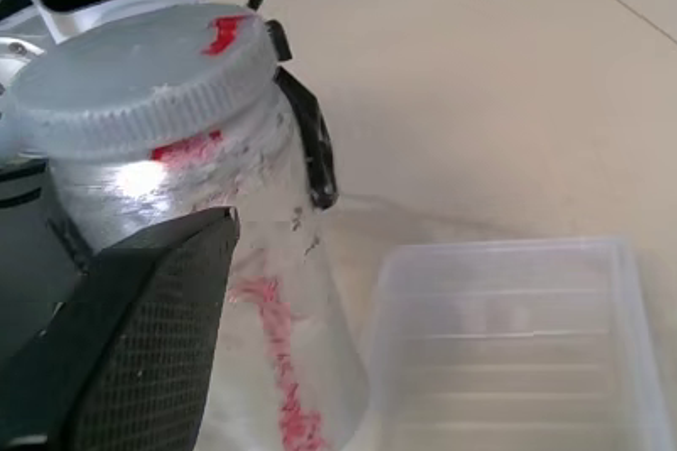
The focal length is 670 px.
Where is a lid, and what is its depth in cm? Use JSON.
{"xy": [146, 81], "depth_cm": 11.9}
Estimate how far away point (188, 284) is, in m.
0.08
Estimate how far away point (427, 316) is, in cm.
28.9
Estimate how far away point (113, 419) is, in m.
0.06
